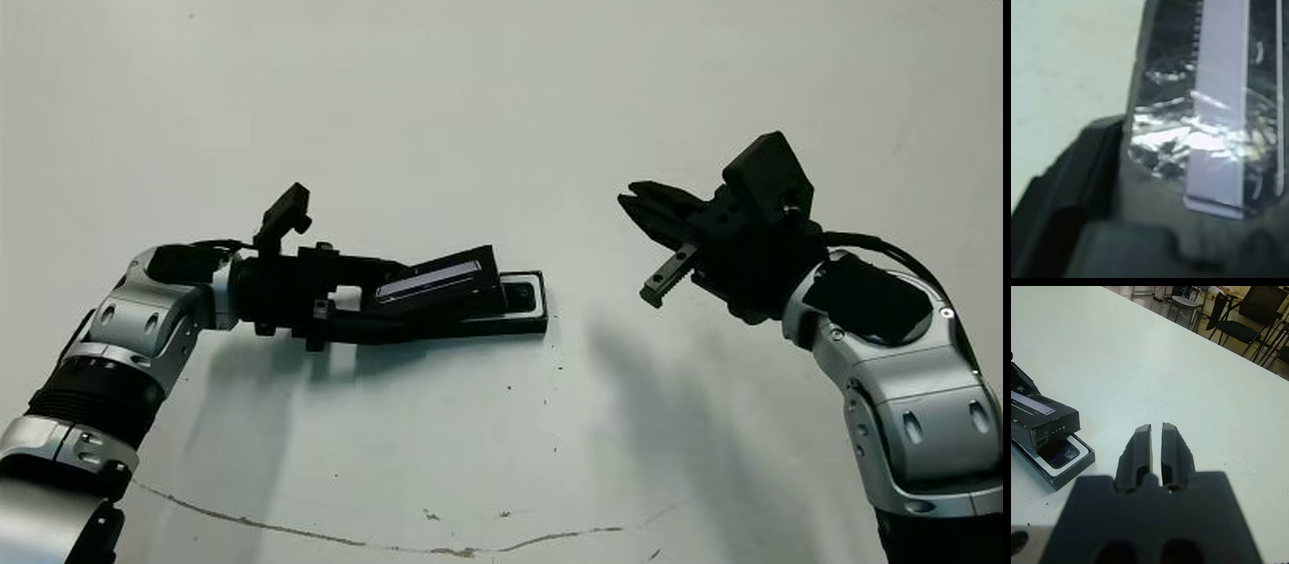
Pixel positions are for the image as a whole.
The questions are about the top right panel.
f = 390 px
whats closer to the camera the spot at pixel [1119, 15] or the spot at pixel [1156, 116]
spot at pixel [1156, 116]
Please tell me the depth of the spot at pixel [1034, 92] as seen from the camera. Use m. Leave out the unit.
0.150
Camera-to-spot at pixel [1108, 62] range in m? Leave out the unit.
0.163
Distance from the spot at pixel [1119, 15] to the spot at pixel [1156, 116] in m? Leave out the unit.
0.097
